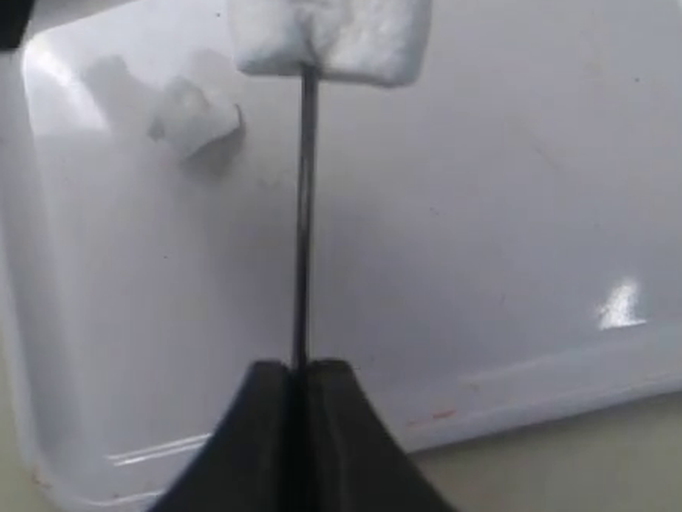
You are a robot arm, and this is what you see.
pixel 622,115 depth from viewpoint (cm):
25
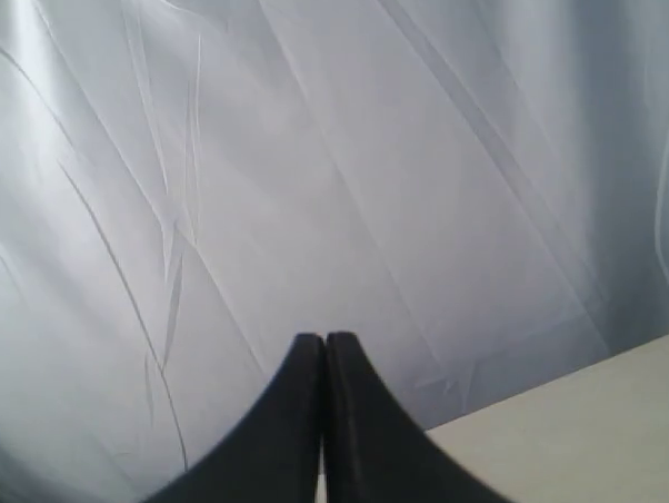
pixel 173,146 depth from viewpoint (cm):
77
